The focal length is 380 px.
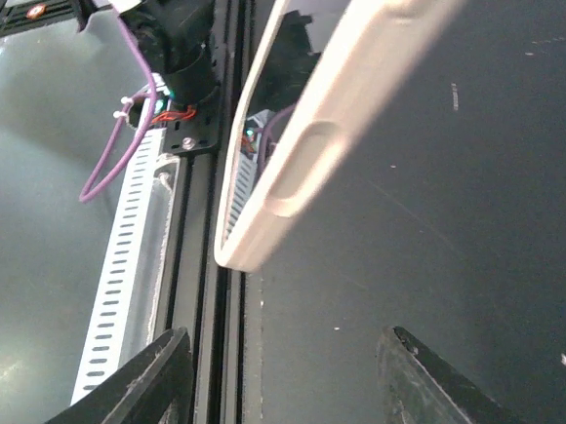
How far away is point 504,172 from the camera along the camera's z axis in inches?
14.20

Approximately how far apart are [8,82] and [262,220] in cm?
75.9

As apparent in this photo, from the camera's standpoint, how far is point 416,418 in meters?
0.072

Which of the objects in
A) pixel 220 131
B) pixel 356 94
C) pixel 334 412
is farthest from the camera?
pixel 220 131

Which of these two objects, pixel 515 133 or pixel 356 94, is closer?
pixel 356 94

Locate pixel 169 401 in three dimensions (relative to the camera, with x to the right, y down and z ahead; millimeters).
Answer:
(-23, 39, 77)

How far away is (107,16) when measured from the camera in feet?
2.265

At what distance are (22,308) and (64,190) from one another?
0.152m

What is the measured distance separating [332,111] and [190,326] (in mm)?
313

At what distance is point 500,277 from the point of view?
31.1cm

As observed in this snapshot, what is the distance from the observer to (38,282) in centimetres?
40.3

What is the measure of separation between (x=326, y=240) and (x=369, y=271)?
50mm

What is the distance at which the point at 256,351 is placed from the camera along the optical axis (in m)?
0.320

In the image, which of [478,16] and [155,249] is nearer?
[155,249]

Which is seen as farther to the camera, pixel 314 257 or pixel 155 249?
pixel 155 249

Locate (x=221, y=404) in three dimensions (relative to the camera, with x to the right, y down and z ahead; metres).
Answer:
(-0.050, 0.156, 0.304)

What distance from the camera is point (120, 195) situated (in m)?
0.444

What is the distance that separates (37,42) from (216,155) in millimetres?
517

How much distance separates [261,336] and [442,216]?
0.639 ft

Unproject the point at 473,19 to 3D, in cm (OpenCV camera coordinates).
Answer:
(23.9, -24.2, 48.2)

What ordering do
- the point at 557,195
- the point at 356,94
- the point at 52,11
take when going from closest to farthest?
1. the point at 356,94
2. the point at 557,195
3. the point at 52,11

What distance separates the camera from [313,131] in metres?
0.071

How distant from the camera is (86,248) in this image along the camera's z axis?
0.414 m
